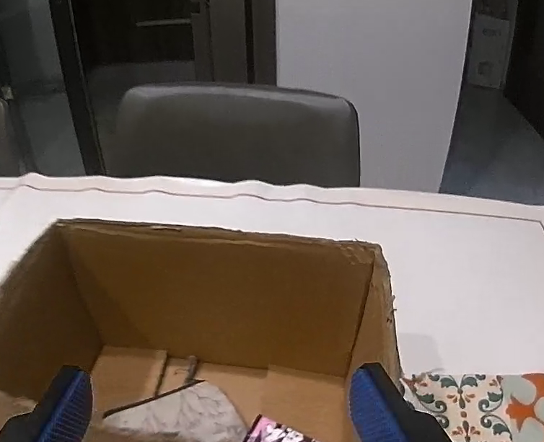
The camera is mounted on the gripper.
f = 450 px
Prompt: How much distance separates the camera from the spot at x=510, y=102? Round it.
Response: 3.0 m.

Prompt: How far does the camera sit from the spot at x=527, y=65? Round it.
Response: 2.7 m.

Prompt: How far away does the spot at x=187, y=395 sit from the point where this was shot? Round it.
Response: 0.3 m.

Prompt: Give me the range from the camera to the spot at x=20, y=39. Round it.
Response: 1.4 m.

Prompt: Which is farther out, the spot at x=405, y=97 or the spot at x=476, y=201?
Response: The spot at x=405, y=97.

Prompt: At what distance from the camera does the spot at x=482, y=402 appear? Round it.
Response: 0.3 m.

